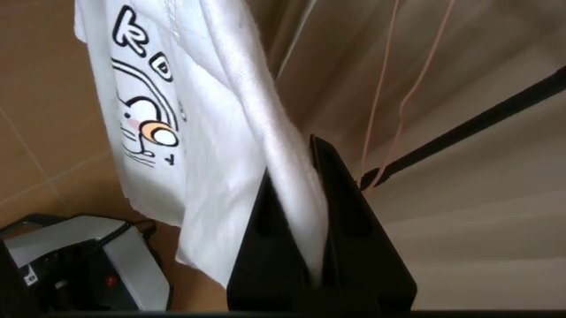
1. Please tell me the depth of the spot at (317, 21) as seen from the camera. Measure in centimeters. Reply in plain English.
In camera coordinates, the spot at (317, 21) has a depth of 72.7 cm.
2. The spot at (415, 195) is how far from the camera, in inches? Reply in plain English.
Seen from the camera, the spot at (415, 195) lies at a depth of 31.0 in.
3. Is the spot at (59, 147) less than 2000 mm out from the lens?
Yes
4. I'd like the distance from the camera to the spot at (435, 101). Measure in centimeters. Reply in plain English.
The spot at (435, 101) is at a depth of 60.4 cm.
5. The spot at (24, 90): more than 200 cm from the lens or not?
No
